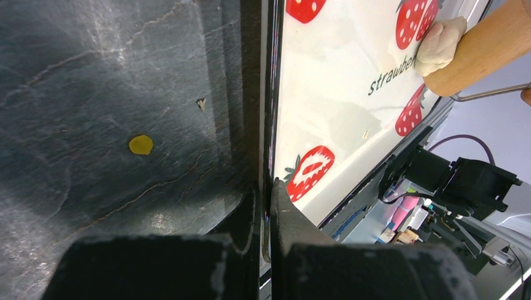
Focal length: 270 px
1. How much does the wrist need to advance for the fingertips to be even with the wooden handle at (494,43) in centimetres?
About 11.5 centimeters
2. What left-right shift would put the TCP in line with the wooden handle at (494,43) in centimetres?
Right: 17.7 centimeters
